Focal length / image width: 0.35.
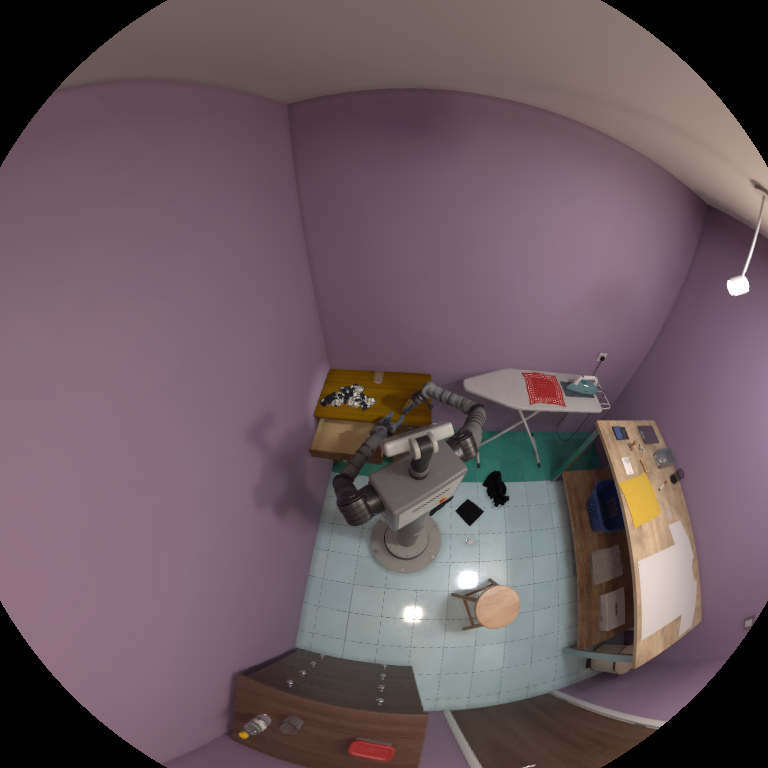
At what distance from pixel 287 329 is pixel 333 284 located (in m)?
0.459

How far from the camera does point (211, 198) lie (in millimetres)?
577

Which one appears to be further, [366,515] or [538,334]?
[538,334]

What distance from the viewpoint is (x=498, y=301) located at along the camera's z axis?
1.491 m

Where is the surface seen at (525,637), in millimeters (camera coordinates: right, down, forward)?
(1053, 1887, 1122)

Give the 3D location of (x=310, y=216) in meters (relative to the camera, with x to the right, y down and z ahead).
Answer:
(-0.407, -0.929, 1.234)

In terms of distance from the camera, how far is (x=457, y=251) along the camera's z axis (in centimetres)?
130.7

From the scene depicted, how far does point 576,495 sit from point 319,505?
2164 millimetres

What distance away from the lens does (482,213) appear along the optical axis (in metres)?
1.123

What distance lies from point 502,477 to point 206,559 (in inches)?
88.64

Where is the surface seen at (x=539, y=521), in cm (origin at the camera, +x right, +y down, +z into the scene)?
(132.7, 117.3, 178.8)

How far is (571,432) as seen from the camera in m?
2.369

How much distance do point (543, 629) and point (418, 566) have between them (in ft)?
3.948

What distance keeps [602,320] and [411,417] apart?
1566mm

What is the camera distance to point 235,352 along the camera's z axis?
34.56 inches

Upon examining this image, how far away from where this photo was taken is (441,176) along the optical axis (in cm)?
101.5

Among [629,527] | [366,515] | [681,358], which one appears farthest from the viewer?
[681,358]

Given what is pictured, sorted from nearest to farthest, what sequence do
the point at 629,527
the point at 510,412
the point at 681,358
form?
the point at 629,527 < the point at 681,358 < the point at 510,412

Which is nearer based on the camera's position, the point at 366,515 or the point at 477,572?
the point at 366,515

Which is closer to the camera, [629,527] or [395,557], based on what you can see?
[629,527]

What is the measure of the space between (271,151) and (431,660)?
122.25 inches

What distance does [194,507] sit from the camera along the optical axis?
63.6cm

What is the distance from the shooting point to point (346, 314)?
5.593ft
